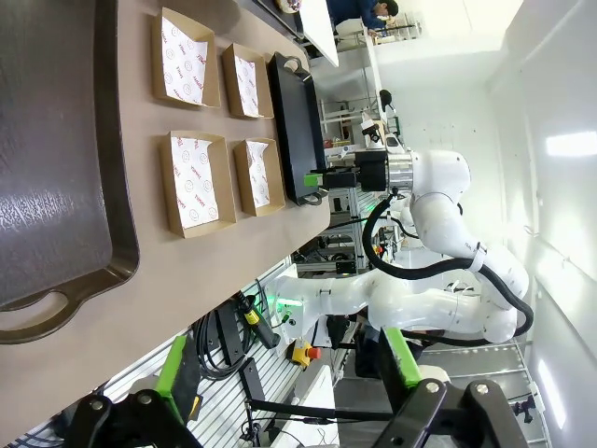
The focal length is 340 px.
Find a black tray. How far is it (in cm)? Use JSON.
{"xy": [293, 88], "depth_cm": 88.9}
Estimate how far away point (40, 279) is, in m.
0.251
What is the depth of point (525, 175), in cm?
313.1
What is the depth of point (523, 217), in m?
3.299
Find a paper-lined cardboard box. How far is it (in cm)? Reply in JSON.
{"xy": [218, 161], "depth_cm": 52.5}
